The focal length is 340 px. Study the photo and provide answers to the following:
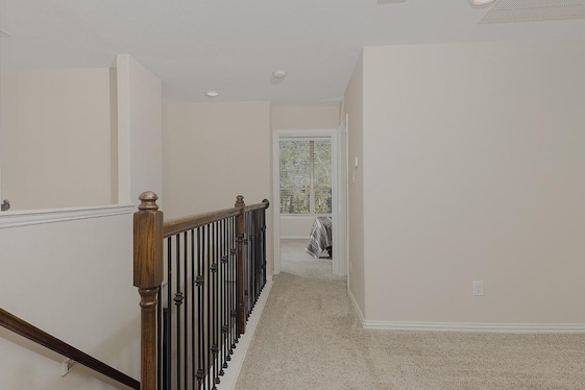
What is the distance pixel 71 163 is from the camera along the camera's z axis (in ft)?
11.3

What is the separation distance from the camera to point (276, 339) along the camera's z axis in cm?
247

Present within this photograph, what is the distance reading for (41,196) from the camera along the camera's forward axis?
11.3ft

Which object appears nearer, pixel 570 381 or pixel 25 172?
pixel 570 381

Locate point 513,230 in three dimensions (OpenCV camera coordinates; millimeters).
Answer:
(1710, 279, 2571)

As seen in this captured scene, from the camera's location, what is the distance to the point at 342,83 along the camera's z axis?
3724 millimetres

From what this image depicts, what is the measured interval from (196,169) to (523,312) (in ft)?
12.6

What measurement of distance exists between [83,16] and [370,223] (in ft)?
8.16

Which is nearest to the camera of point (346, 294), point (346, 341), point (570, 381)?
point (570, 381)

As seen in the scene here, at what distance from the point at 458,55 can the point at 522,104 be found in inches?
24.4

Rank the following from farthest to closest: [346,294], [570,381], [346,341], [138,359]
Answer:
[346,294], [138,359], [346,341], [570,381]

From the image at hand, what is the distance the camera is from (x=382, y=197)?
2.71 m

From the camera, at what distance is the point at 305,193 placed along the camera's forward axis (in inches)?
326

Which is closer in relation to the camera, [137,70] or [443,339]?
[443,339]

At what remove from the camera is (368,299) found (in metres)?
2.72

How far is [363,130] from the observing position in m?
2.76

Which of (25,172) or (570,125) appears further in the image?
(25,172)

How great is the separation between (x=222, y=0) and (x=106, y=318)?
239cm

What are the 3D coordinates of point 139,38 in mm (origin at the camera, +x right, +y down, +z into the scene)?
(-1162, -1192, 2717)

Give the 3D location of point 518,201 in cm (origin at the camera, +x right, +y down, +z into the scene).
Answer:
(174, 5, 257)

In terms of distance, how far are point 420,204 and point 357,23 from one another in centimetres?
141

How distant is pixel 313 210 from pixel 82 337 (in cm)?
623

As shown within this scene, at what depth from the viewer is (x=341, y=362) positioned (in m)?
2.12
